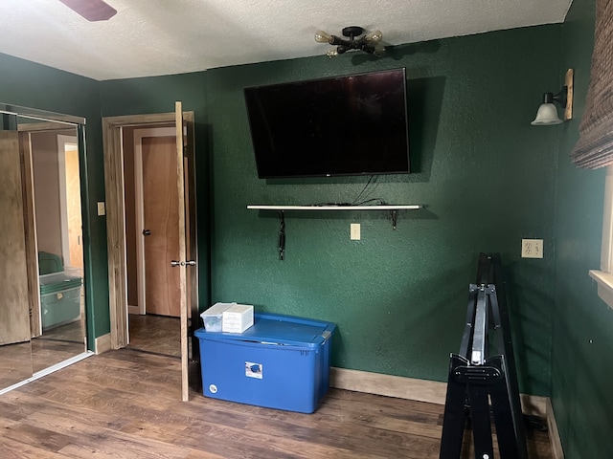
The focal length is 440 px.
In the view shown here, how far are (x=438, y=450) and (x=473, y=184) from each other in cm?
156

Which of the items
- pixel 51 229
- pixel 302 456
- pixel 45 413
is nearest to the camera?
pixel 302 456

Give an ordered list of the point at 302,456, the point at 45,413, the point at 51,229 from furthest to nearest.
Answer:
the point at 51,229, the point at 45,413, the point at 302,456

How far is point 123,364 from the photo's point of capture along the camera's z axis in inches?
141

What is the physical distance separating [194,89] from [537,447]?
3.32 m

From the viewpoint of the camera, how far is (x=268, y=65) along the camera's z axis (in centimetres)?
317

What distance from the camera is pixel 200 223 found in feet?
11.2

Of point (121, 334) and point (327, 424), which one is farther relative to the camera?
point (121, 334)

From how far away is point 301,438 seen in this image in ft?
8.27

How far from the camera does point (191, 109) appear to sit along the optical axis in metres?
3.47

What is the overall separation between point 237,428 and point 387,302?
4.09 feet

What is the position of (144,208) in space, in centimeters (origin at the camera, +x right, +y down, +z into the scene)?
(-180, -23, 487)

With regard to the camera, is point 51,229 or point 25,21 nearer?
point 25,21

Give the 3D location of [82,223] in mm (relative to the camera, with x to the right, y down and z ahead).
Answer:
(-1869, -52, 3660)

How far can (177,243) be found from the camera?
4.77 m

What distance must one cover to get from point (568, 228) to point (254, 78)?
2.27 metres

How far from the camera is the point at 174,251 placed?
15.7ft

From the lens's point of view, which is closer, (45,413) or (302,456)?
(302,456)

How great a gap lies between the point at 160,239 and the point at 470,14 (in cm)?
376

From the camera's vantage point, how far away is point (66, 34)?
2631 mm

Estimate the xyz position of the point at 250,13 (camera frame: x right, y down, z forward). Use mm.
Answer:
(-295, -1137, 2307)

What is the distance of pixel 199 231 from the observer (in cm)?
339

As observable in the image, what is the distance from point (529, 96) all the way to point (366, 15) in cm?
109
